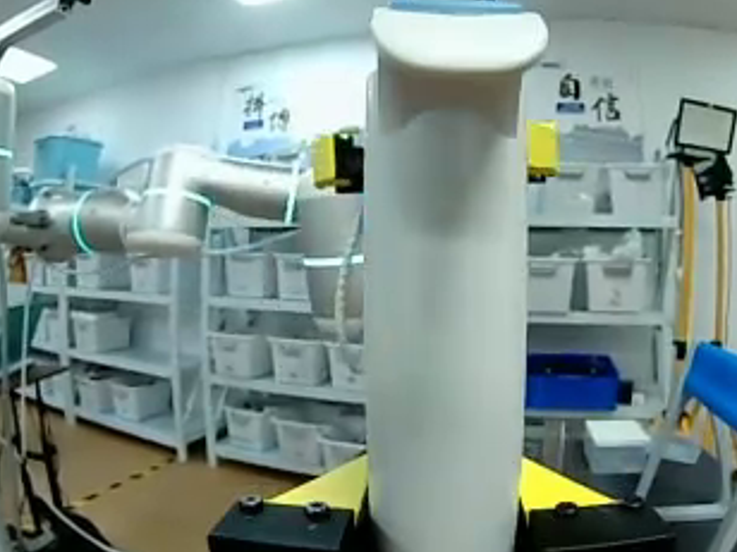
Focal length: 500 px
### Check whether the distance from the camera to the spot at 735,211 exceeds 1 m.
yes

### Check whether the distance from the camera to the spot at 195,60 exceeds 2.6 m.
yes

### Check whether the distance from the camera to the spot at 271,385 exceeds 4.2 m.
no

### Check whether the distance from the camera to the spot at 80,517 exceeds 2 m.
no

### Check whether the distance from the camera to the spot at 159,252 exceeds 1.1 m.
no

